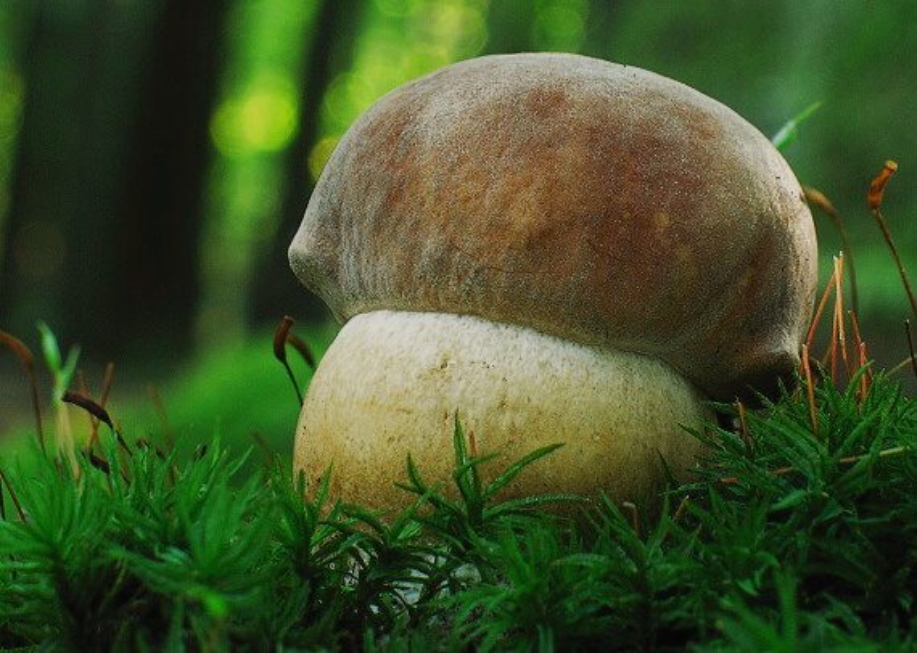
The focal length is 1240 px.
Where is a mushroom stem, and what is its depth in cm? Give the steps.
Location: (497, 404)
Endpoints: (308, 398), (707, 420)
Size in pixels = √((707 − 308)² + (420 − 398)²) = 400 px
Physical size ≈ 6.0 cm
Distance from the camera = focal length × physical size / size in pixels = 1240 × 6.0 / 400 = 18.6 cm
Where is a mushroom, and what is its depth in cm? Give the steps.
Location: (546, 275)
Endpoints: (324, 357), (806, 208)
Size in pixels = √((806 − 324)² + (357 − 208)²) = 505 px
Physical size ≈ 7.5 cm
Distance from the camera = focal length × physical size / size in pixels = 1240 × 7.5 / 505 = 18.4 cm
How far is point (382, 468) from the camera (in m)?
0.185
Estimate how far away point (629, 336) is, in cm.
18.6
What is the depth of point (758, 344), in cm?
19.2
